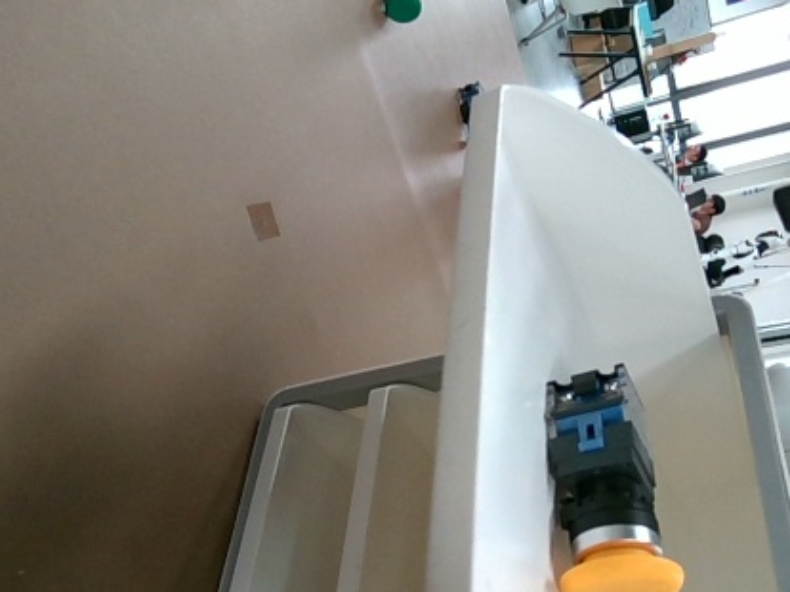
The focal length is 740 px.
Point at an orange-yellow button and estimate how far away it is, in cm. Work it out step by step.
Pixel: (619, 577)
Opposite edges: (561, 577), (684, 577)
Apparent size = 684 - 561 = 123 px
Physical size: about 3.9 cm
Distance = focal length * physical size / apparent size = 740 * 3.9 / 123 = 23.5 cm
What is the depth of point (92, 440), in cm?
33.2
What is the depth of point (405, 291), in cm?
69.4
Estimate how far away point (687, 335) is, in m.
0.375
